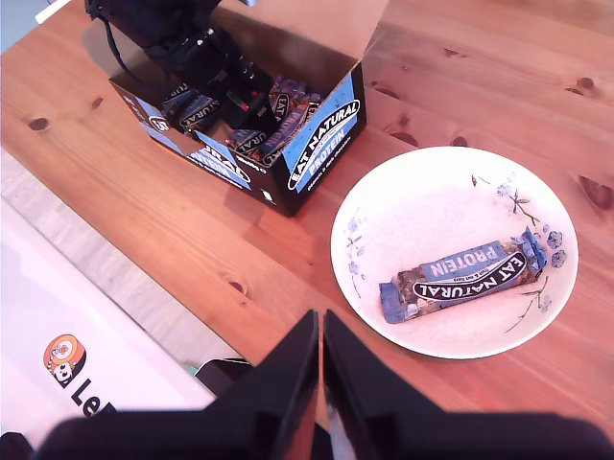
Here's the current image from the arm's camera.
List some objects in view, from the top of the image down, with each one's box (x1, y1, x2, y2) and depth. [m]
- black cardboard box: [83, 0, 387, 216], 0.426 m
- white floral plate: [331, 147, 579, 358], 0.408 m
- blue protein bar: [380, 227, 547, 324], 0.348 m

